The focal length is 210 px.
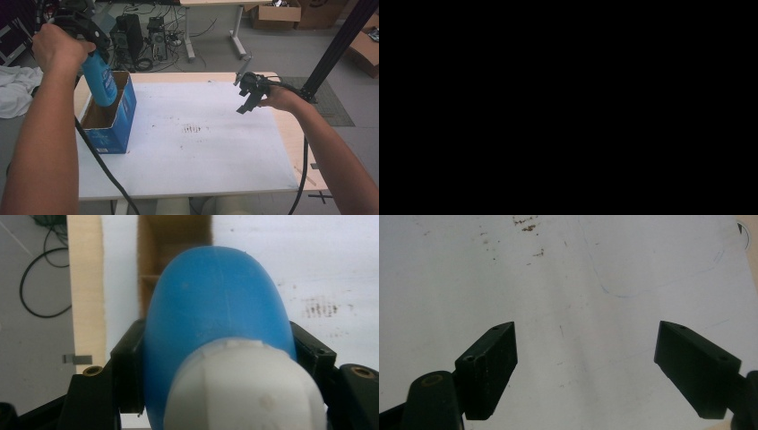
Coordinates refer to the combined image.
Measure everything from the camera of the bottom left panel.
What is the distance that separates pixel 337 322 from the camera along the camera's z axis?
1.389 ft

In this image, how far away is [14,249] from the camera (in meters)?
1.184

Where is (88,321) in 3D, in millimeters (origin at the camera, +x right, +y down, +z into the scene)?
(-225, -2, 471)

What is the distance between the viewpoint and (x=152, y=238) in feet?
1.199

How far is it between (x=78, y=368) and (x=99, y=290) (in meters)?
0.184

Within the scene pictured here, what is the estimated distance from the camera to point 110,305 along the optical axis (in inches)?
17.79

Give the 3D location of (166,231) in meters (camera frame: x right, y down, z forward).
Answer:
(-0.040, -0.160, 0.371)

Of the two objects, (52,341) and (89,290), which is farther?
(52,341)

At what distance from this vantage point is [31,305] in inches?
46.75

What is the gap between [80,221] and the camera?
1.525ft

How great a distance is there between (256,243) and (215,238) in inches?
3.38

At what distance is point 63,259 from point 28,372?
26.60 inches

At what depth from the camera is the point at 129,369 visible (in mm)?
75

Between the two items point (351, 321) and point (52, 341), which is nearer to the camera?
point (351, 321)

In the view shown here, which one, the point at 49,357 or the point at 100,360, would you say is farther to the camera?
the point at 49,357

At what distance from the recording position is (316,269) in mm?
423

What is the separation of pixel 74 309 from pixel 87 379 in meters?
0.466
